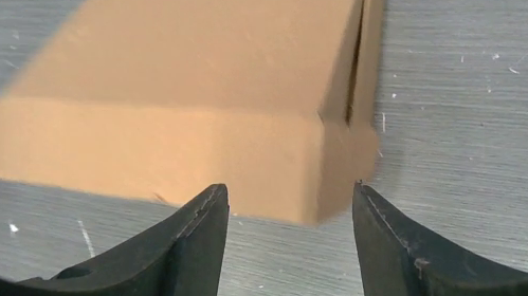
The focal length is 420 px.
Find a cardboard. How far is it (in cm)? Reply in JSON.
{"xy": [198, 73], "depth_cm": 27.4}
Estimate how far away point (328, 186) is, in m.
0.236
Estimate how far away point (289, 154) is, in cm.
22.6
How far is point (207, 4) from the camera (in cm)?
32.7
